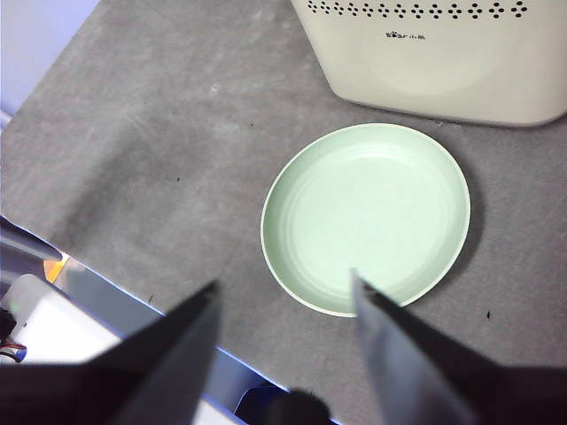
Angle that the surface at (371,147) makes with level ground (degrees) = 27
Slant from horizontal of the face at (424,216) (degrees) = 2
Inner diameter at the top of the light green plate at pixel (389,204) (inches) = 7.3
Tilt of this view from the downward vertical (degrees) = 35
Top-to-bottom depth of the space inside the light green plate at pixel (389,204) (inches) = 0.7
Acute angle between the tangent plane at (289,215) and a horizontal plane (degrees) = 26
